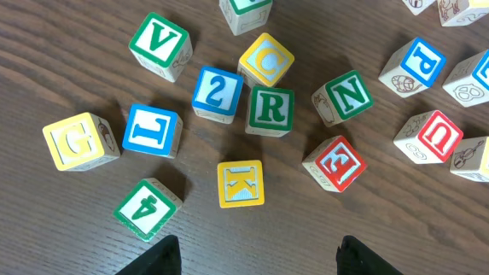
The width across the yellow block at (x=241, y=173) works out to 3.0 cm.
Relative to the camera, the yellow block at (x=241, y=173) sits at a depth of 18.6 cm.
